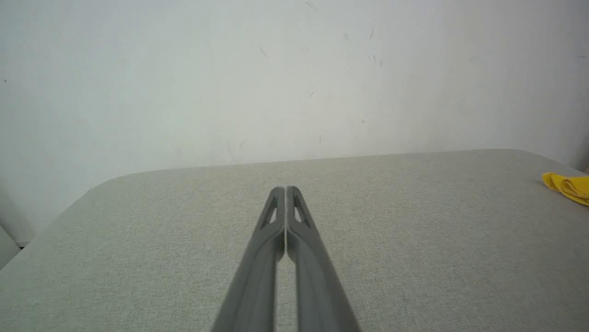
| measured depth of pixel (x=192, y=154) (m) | 0.657 |
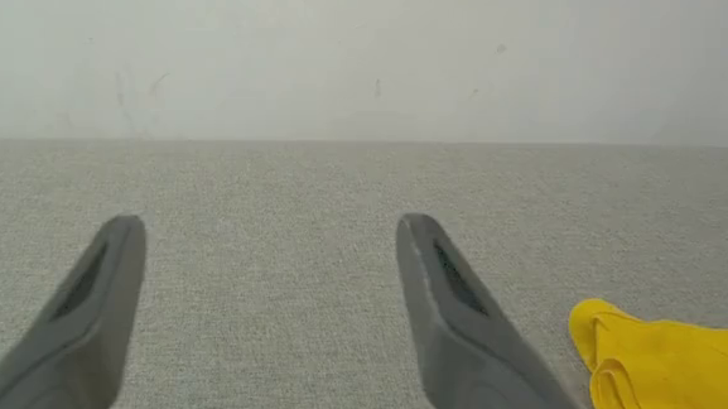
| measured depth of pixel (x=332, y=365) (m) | 0.277 |
